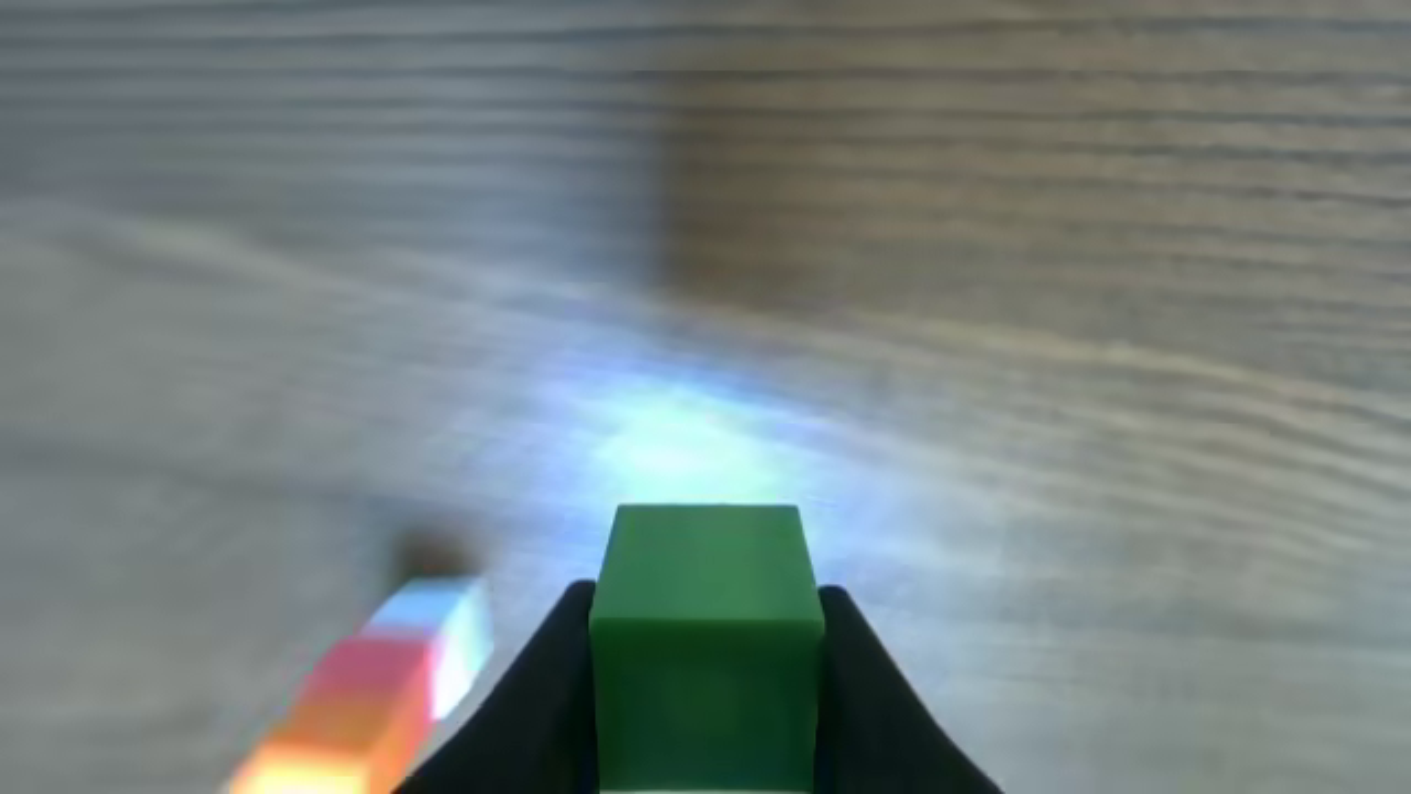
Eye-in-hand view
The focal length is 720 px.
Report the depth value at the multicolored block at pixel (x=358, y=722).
17.1 cm.
